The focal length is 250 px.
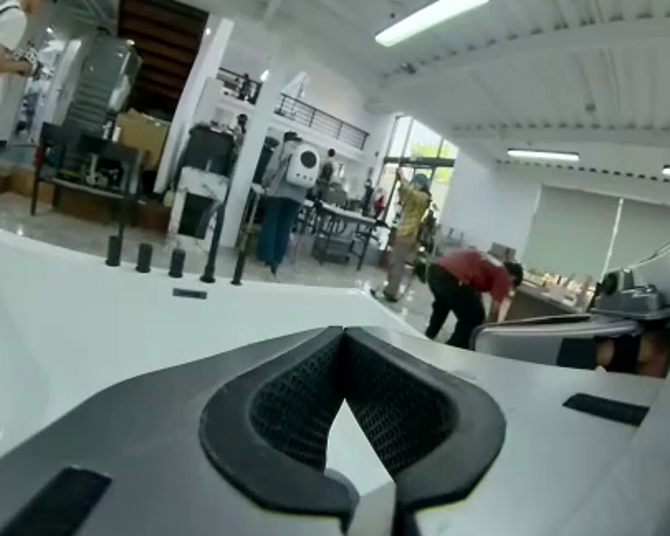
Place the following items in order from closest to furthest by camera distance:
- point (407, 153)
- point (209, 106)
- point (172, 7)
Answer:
point (172, 7) → point (209, 106) → point (407, 153)

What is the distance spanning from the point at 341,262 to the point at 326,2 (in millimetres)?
3334

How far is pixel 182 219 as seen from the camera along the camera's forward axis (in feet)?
7.078

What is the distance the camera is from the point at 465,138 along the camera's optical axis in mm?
3841

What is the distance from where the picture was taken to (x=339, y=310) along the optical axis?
100.3cm

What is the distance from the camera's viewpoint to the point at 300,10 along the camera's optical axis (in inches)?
72.07

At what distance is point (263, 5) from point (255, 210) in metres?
2.459

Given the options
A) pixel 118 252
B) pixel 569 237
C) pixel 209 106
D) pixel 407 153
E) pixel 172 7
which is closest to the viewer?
pixel 118 252

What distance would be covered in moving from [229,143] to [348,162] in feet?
12.181

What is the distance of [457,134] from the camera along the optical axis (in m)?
3.933

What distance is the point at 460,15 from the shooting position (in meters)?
1.347

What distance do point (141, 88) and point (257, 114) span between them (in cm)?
243.1

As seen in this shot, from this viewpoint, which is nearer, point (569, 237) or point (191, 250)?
point (191, 250)

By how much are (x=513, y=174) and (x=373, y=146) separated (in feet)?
11.455

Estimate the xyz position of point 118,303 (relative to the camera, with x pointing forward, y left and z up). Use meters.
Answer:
(0.639, 0.645, -0.142)

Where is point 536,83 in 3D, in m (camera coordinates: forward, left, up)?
(1.852, -2.359, 1.952)

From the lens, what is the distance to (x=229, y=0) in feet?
5.302

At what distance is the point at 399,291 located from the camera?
10.111 ft

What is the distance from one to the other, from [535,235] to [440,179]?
2.536 metres

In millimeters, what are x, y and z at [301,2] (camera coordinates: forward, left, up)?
(1682, 379, 2746)

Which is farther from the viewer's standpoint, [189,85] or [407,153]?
[407,153]

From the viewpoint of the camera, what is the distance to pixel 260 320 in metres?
0.862
